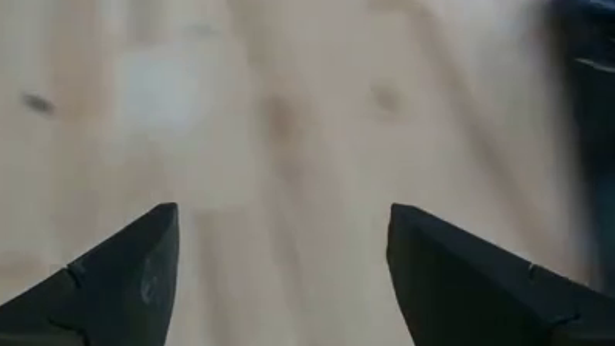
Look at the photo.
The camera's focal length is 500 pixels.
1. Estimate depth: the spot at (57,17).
About 34 centimetres.
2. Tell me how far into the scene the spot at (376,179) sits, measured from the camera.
About 28 centimetres.
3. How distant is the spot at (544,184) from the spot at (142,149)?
About 22 centimetres.
